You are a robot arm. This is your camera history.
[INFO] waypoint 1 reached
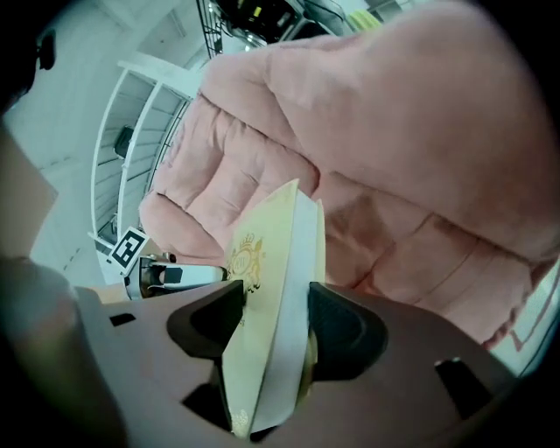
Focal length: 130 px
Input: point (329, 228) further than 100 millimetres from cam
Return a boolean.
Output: true
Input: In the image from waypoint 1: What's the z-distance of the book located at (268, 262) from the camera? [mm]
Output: 97 millimetres
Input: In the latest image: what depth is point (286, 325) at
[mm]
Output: 72 millimetres
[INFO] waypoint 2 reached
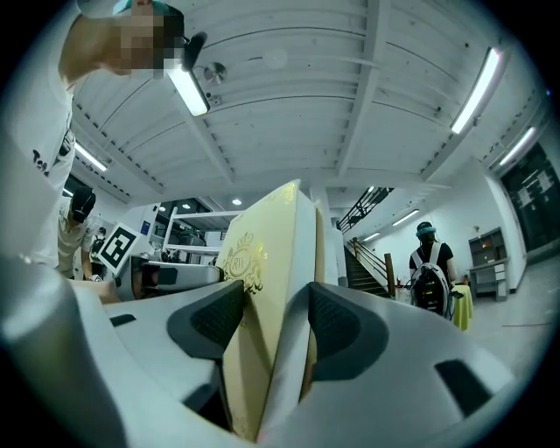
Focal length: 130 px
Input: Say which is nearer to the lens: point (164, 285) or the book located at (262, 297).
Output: the book located at (262, 297)
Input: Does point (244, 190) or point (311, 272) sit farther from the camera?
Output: point (244, 190)
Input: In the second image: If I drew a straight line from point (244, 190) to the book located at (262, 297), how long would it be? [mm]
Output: 2429 millimetres
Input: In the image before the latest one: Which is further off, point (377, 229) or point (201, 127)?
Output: point (201, 127)
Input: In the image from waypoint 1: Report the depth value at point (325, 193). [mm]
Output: 255 millimetres
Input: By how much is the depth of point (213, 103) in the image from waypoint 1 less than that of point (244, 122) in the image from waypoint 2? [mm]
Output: 1132 millimetres
